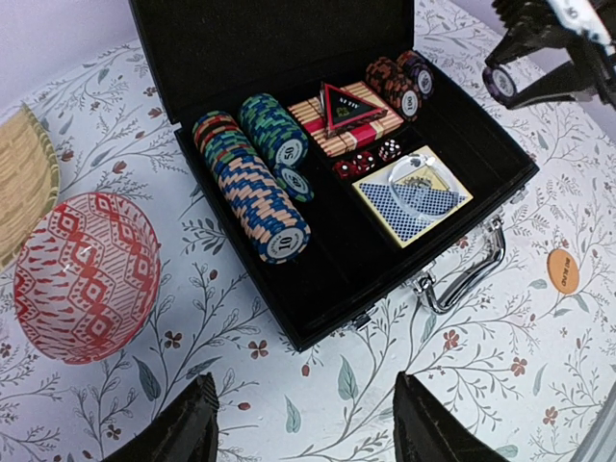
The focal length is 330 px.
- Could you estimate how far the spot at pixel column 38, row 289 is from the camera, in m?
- approximately 0.182m
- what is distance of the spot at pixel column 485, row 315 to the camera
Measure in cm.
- approximately 23.9cm
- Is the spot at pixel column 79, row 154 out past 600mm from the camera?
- no
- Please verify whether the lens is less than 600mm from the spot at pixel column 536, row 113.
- yes
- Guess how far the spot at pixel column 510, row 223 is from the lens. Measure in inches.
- approximately 11.1in
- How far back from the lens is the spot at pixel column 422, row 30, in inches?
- approximately 17.1in
